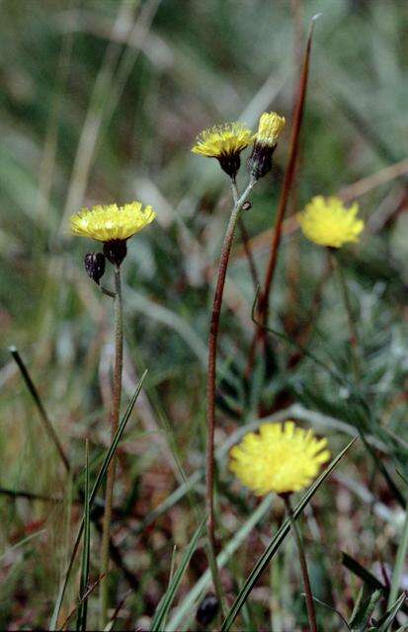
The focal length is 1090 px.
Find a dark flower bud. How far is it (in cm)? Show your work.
Location: (265, 144)
Edge pixels: (254, 179), (274, 112)
Span in the image = √((274 - 254)² + (179 - 112)²) = 70 px
True span ≈ 1.6 cm
Depth = focal length × true span / span in the image = 1090 × 1.6 / 70 = 24.9 cm
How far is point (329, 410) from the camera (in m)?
0.350
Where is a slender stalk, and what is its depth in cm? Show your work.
Location: (211, 380)
Edge pixels: (220, 605), (250, 182)
Span in the image = √((250 - 220)² + (605 - 182)²) = 424 px
True span ≈ 9.8 cm
Depth = focal length × true span / span in the image = 1090 × 9.8 / 424 = 25.2 cm
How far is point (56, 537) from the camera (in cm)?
31.4
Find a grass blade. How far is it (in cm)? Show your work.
Location: (93, 499)
Edge pixels: (49, 627), (146, 370)
Span in the image = √((146 - 49)² + (627 - 370)²) = 275 px
True span ≈ 6.3 cm
Depth = focal length × true span / span in the image = 1090 × 6.3 / 275 = 25.0 cm
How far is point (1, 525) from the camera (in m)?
0.327
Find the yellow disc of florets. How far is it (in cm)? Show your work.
Location: (279, 458)
Edge pixels: (229, 466), (328, 450)
Span in the image = √((328 - 229)² + (466 - 450)²) = 100 px
True span ≈ 2.4 cm
Depth = focal length × true span / span in the image = 1090 × 2.4 / 100 = 26.2 cm
